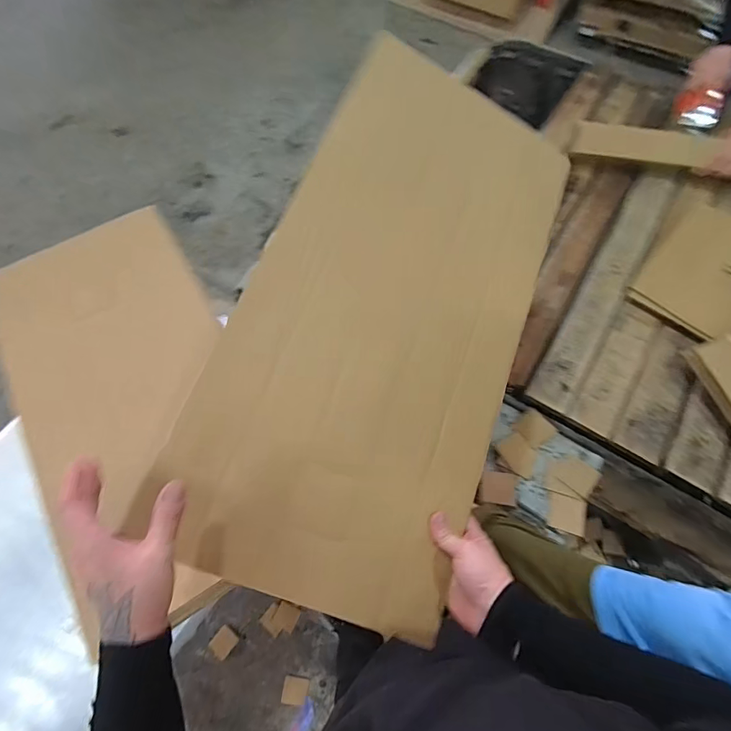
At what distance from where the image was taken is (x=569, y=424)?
0.833 m

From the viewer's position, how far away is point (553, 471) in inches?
32.60

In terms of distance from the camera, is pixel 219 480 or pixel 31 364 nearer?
pixel 219 480

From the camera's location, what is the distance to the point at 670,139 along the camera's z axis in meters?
1.044

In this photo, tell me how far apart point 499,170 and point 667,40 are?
225.0 centimetres

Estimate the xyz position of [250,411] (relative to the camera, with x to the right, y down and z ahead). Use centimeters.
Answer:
(-12.3, 4.9, 42.2)

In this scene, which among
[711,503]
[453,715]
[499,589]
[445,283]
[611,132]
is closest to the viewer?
[453,715]

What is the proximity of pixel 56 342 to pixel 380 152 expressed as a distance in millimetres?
598

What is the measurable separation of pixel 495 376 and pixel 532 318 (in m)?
0.472

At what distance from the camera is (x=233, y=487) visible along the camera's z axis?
40.5cm

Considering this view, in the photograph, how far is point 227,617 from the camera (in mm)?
1201

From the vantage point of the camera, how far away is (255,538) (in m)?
0.405

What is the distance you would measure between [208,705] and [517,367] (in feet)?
4.071

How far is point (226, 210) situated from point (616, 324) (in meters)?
1.865

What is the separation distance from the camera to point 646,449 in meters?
0.804

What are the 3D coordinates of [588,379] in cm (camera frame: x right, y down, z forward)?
(49.1, 3.1, 87.1)

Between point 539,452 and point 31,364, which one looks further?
point 539,452

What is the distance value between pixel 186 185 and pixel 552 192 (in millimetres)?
1806

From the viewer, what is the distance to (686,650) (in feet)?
1.253

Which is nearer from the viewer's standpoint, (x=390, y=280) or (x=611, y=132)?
(x=390, y=280)

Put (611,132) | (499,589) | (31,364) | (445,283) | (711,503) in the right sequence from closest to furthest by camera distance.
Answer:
1. (499,589)
2. (445,283)
3. (31,364)
4. (711,503)
5. (611,132)

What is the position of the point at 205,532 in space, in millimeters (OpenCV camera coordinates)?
(-157, 163, 386)

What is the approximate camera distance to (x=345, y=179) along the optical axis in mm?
503
